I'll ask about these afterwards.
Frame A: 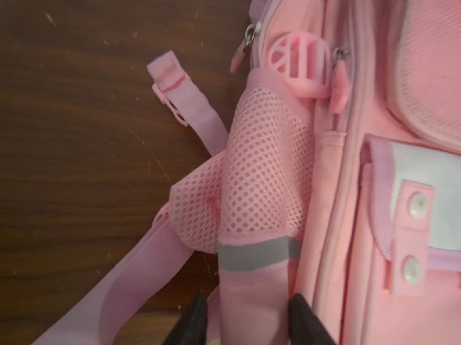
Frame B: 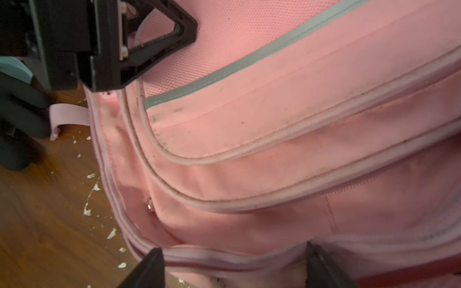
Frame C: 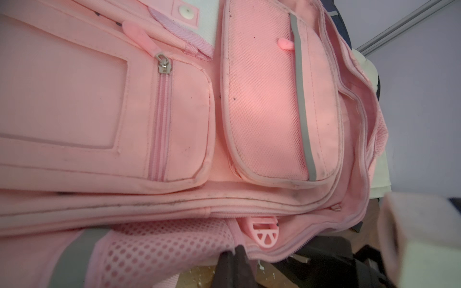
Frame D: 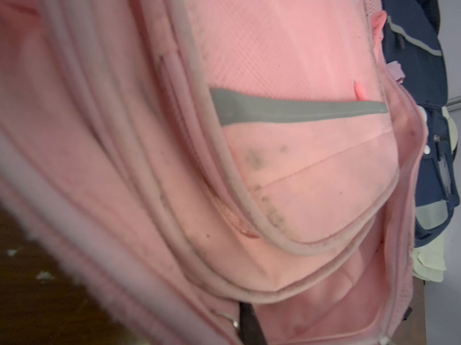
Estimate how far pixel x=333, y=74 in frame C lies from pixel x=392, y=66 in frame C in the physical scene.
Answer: 52.2 centimeters
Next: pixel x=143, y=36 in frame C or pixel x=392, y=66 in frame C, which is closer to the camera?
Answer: pixel x=143, y=36 in frame C
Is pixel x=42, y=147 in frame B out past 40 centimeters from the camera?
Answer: nope
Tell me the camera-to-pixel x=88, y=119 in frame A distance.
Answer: 13.9 centimeters
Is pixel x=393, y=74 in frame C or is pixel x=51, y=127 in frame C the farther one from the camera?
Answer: pixel x=393, y=74 in frame C
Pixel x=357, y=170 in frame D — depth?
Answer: 12.1 centimeters
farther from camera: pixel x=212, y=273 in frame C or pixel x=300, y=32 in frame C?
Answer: pixel x=300, y=32 in frame C
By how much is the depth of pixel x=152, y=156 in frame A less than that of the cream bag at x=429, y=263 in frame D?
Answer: 27.1 centimeters
